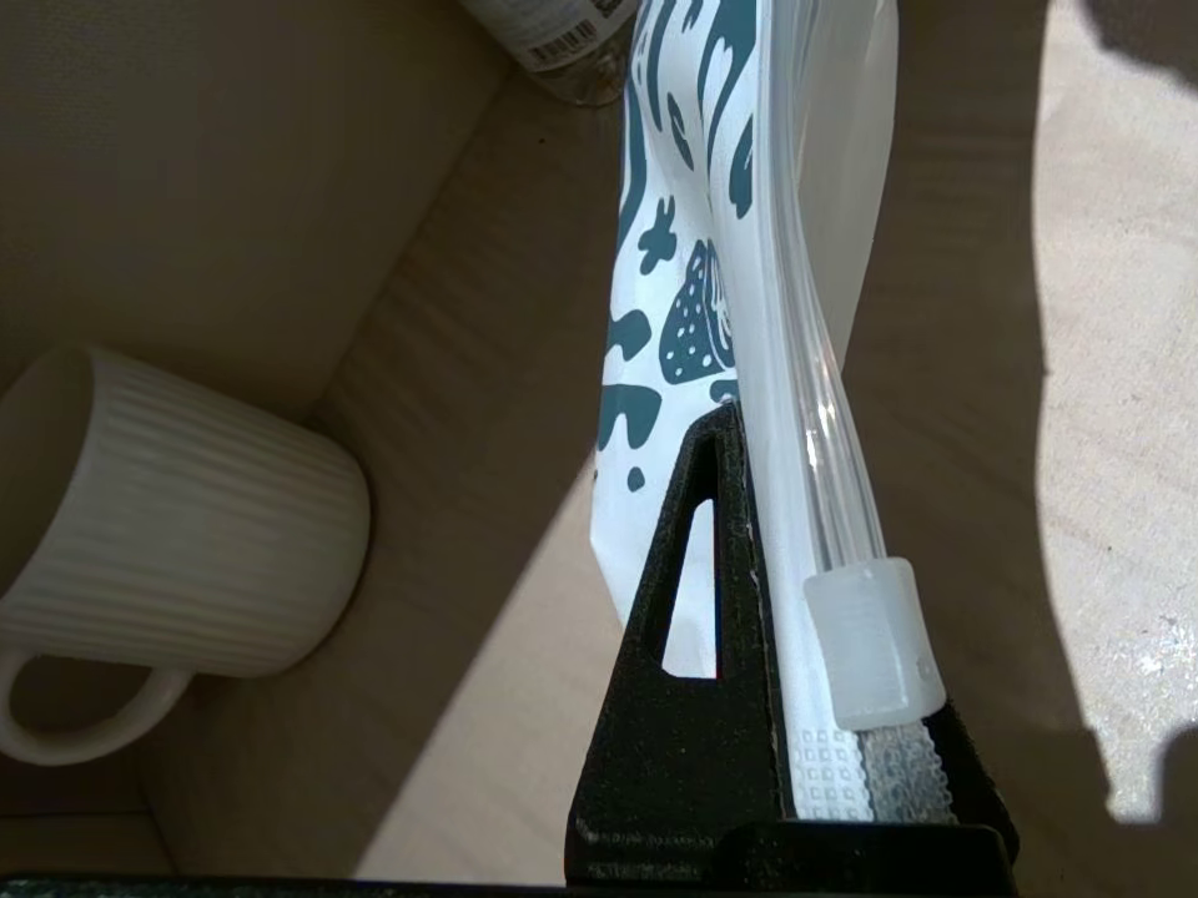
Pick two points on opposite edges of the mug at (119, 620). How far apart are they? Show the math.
Actual size ≈ 12.5 cm
Endpoints: (63, 763), (210, 391)
Apparent size = sqrt((210 - 63)^2 + (763 - 391)^2) = 400 px
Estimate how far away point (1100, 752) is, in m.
0.15
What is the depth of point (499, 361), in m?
0.28
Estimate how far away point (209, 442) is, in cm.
24.1
